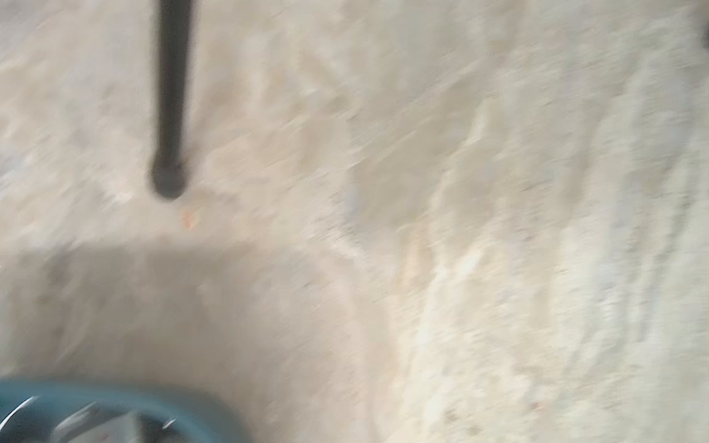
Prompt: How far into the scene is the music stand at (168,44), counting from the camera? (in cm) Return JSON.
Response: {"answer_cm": 14.8}

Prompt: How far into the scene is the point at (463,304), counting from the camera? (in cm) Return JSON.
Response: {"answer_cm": 21.9}

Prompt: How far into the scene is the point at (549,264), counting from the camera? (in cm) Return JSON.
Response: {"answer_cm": 22.4}

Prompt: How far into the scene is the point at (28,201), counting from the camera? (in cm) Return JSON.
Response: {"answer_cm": 21.9}

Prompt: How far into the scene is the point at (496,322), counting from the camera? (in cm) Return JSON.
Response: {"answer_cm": 21.8}

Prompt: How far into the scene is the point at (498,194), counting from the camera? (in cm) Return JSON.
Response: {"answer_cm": 22.9}

